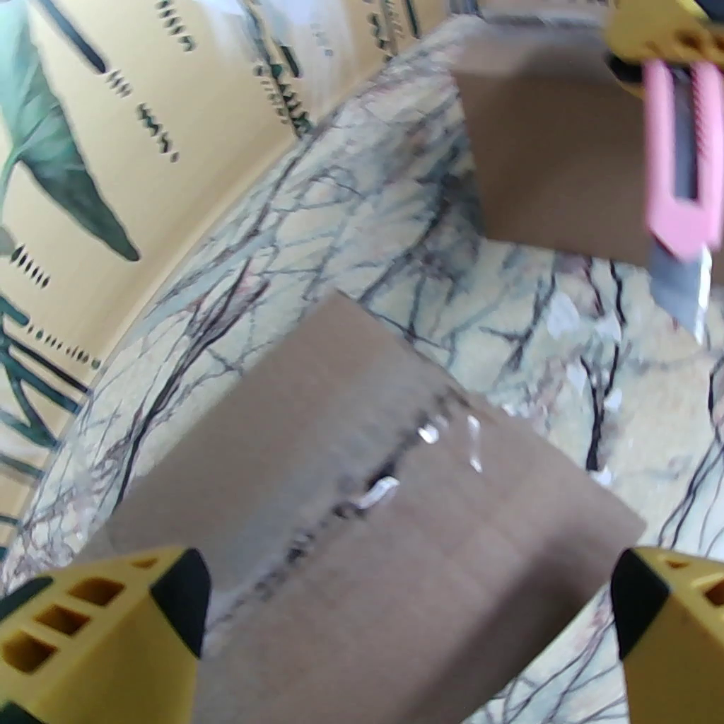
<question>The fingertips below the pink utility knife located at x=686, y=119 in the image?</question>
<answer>yes</answer>
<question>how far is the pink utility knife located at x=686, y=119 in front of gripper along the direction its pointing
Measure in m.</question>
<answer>0.074 m</answer>
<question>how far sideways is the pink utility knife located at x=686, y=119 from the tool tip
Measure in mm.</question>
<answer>98 mm to the right</answer>
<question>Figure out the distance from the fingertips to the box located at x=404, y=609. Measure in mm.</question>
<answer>27 mm</answer>
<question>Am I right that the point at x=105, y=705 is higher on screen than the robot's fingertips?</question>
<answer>no</answer>
